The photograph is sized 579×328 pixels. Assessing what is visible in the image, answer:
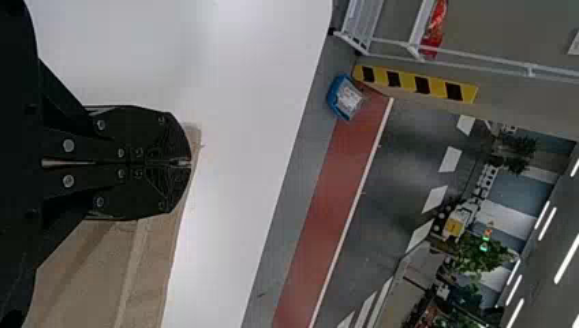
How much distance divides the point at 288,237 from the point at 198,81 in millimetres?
2070

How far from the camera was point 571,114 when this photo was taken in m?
1.412

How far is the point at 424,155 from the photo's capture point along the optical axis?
15.343 feet

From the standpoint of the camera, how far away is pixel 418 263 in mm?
7595

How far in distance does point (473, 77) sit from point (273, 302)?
219.6 cm

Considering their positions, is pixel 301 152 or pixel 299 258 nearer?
pixel 301 152

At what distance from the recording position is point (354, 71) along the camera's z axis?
6.938ft

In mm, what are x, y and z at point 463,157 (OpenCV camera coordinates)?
(4794, -136, 8101)

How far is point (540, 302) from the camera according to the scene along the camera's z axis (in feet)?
22.499

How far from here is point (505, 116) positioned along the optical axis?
6.081 feet

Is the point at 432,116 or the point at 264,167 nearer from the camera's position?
the point at 264,167

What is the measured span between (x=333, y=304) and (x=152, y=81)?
4036 mm

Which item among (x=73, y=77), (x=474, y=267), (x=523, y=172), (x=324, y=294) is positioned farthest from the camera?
(x=523, y=172)

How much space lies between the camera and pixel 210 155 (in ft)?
1.304

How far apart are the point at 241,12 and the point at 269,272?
2.164 metres

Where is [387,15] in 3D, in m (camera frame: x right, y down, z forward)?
(0.650, -0.981, 1.960)

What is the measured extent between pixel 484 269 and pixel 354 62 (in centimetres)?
801.1

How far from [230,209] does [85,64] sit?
0.269 m

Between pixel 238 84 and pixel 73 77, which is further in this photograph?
pixel 238 84

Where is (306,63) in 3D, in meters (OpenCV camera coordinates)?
(0.027, -0.156, 0.466)

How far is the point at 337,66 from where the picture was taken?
196.8cm

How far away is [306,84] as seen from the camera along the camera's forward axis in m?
0.482

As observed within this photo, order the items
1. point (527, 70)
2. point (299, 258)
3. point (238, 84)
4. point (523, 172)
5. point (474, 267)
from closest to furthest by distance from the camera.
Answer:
point (238, 84) < point (527, 70) < point (299, 258) < point (474, 267) < point (523, 172)
